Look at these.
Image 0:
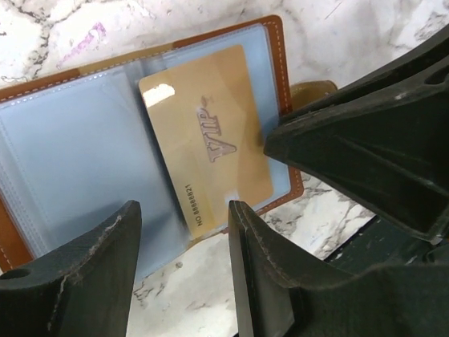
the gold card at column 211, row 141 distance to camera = 0.167 m
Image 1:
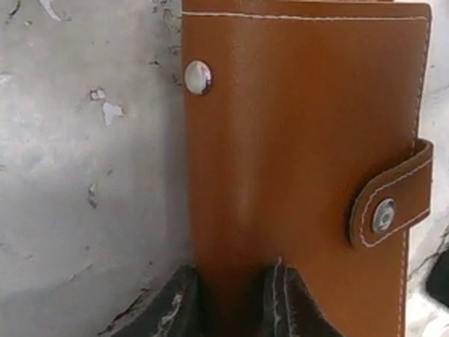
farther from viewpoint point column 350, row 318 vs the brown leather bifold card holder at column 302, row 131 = point column 350, row 318
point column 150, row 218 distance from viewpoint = 0.153 m
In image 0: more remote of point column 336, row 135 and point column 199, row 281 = point column 199, row 281
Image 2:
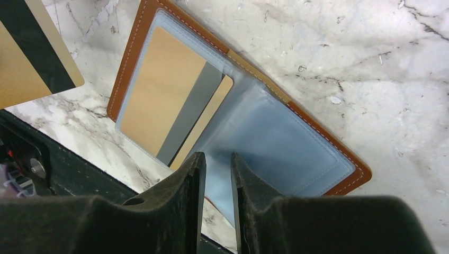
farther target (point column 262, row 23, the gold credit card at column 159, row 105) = the gold credit card at column 159, row 105
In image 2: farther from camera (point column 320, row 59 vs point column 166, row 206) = point column 320, row 59
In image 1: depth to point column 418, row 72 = 0.164 m
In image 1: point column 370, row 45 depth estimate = 0.146 m
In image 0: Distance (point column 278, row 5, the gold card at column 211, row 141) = 0.088 m
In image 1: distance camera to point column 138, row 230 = 0.152 m
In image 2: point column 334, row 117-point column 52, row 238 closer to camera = point column 52, row 238
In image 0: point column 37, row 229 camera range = 0.132 m
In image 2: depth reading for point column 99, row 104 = 0.204 m
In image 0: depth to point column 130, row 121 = 0.146 m
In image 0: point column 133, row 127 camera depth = 0.147 m
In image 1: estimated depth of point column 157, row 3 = 0.143 m
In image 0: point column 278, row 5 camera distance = 0.191 m
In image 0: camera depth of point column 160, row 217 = 0.164 m
